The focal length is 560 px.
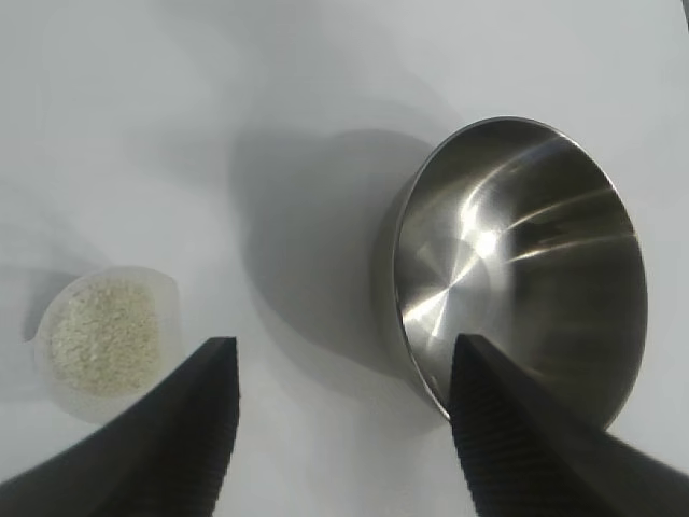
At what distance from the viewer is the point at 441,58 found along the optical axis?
45.2 cm

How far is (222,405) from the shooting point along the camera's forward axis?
0.354 feet

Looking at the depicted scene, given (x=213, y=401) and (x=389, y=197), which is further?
(x=389, y=197)

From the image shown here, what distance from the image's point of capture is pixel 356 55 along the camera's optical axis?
16.35 inches

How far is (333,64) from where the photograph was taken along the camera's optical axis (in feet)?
1.328

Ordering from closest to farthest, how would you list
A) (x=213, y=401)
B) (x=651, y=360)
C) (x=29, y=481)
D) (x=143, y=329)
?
(x=29, y=481), (x=213, y=401), (x=143, y=329), (x=651, y=360)

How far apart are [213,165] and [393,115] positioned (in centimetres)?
14.5

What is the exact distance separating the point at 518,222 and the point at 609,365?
0.361 feet

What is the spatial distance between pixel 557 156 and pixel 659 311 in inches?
10.26

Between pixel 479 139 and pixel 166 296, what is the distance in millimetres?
206

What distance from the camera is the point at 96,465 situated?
73 mm

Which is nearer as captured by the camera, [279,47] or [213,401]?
[213,401]

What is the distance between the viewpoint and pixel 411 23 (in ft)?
1.455

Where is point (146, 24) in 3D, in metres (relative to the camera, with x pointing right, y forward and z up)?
(-0.127, 0.348, 0.137)

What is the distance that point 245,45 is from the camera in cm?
37.6

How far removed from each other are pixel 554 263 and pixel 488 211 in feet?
0.190

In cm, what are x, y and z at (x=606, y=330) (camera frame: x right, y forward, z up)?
(16.6, 36.3, -5.6)

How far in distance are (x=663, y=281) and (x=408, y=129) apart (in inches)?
11.95

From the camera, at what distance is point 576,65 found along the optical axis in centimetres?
52.3

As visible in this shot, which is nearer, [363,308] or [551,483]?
[551,483]

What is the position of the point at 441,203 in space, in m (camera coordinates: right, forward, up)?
(0.063, 0.387, 0.029)

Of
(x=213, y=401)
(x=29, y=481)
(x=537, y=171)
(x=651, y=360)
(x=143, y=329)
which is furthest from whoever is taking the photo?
(x=651, y=360)

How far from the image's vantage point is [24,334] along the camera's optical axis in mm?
294
